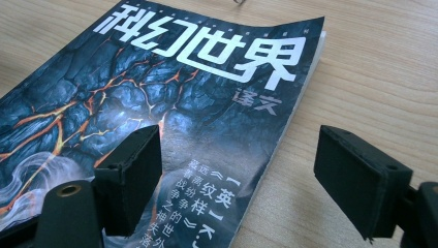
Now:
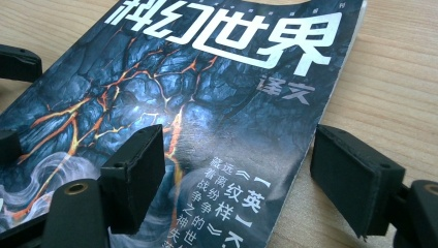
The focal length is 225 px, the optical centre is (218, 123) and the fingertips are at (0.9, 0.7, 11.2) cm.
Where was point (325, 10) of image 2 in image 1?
[293, 34]
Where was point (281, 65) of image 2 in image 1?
[254, 80]
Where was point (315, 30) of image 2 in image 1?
[284, 51]
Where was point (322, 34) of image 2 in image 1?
[290, 55]
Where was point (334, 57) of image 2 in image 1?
[298, 75]
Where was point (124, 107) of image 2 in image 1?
[110, 112]
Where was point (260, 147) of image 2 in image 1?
[233, 151]
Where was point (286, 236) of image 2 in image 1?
[252, 228]
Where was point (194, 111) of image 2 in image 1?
[176, 118]
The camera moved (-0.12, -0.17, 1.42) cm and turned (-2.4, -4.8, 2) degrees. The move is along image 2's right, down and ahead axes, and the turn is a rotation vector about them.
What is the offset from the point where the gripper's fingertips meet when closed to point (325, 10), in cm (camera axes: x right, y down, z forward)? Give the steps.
In image 1: (293, 34)
Lens distortion: small, but there's too little parallax to triangulate reliably
Depth ~ 12.2 cm
Right of the camera = (x - centre x) * depth / focal length = (325 - 218) * 12.2 / 225 = 5.8 cm
Down from the camera = (y - centre y) * depth / focal length = (10 - 123) * 12.2 / 225 = -6.1 cm
From the fingertips = (right, down, depth) - fingertips = (5.8, -6.1, 12.2) - (0.9, 0.7, 11.2) = (4.9, -6.8, 1.0) cm
If I closed now, would that point be between the fingertips? no
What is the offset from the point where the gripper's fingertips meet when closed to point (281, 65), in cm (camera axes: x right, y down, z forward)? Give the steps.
In image 1: (254, 80)
Lens distortion: small
With the camera's turn undone = (254, 80) rotated by (2.4, 4.8, -2) degrees = (272, 68)
Shift in x = 272 - 281 = -9 px, too small to triangulate
Depth ~ 12.1 cm
Right of the camera = (x - centre x) * depth / focal length = (281 - 218) * 12.1 / 225 = 3.4 cm
Down from the camera = (y - centre y) * depth / focal length = (65 - 123) * 12.1 / 225 = -3.1 cm
From the fingertips = (right, down, depth) - fingertips = (3.4, -3.1, 12.1) - (0.9, 0.7, 11.2) = (2.5, -3.8, 0.9) cm
If I closed now, would that point be between the fingertips? no
